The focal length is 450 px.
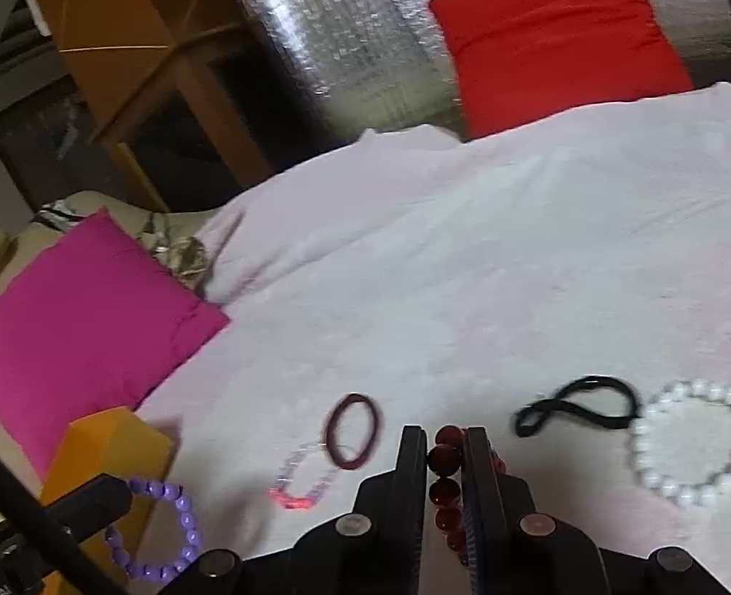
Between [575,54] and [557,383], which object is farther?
[575,54]

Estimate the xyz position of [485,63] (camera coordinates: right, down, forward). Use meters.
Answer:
(0.193, -0.412, 0.680)

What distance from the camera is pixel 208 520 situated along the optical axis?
29.1 centimetres

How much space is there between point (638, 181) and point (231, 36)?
95.5 centimetres

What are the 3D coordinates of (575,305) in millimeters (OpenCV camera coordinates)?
(130, 4, 255)

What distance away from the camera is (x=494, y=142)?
0.546 m

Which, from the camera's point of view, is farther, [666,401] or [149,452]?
[149,452]

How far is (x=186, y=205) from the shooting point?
106.2 centimetres

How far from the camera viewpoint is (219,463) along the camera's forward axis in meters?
0.336

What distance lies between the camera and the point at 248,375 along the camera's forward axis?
423 mm

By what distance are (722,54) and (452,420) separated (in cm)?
92.6

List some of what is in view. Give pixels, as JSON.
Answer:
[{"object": "white bead bracelet", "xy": [698, 443]}, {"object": "dark red bead bracelet", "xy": [447, 490]}, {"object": "black hair tie", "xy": [575, 403]}]

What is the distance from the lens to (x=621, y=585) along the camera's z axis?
55 millimetres

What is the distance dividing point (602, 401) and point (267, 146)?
3.043ft

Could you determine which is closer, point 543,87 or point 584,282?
point 584,282

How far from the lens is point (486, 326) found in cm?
28.7

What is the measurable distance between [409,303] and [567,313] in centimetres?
13.9

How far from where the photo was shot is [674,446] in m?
0.152
